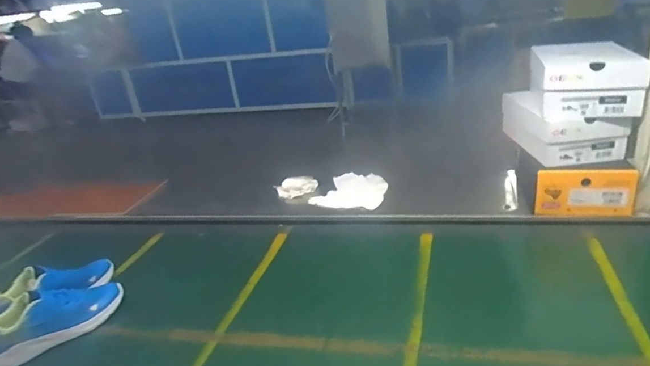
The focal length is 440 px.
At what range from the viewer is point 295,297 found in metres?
1.04

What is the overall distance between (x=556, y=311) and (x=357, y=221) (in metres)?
0.48

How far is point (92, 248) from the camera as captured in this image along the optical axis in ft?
4.16

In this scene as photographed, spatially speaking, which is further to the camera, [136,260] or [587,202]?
[136,260]

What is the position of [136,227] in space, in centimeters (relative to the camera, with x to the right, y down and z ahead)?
(-52.6, 12.6, 129.8)

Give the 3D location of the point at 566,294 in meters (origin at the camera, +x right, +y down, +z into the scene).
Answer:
(0.512, 0.235, 0.889)

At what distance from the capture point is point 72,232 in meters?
1.28

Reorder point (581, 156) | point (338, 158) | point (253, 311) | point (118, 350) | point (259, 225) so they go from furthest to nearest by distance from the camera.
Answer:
1. point (338, 158)
2. point (259, 225)
3. point (253, 311)
4. point (581, 156)
5. point (118, 350)

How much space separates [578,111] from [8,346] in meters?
1.16

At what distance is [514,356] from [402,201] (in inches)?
35.30

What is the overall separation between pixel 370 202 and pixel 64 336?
707 mm

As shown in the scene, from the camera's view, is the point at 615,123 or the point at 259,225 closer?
the point at 615,123

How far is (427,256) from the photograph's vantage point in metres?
0.93

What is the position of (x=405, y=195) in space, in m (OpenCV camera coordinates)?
(0.290, 0.044, 1.543)

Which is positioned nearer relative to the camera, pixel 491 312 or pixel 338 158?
pixel 491 312

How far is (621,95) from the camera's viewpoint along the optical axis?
0.84m

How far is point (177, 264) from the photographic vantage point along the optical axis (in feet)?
3.54

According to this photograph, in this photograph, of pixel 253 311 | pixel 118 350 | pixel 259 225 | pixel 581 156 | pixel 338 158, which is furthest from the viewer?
pixel 338 158

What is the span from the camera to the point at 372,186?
3.852 feet

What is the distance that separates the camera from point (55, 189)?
1317 millimetres

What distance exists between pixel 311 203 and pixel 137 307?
18.18 inches

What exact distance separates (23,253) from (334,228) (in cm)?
83.8

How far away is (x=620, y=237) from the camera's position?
2.963 ft
